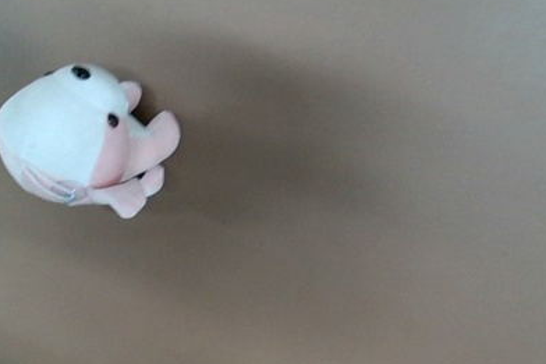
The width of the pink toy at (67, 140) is 11.2cm.
